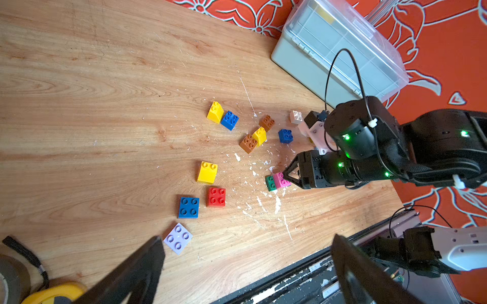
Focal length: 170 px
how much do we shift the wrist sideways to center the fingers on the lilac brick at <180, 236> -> 10 centimeters left
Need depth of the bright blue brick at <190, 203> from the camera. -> about 30 centimeters
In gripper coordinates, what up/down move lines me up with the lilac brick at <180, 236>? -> 15 centimeters down
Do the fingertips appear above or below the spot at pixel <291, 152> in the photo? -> below
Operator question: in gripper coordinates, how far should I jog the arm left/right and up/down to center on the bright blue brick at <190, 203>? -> 10 centimeters left / 13 centimeters down
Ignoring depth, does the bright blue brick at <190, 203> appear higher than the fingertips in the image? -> yes
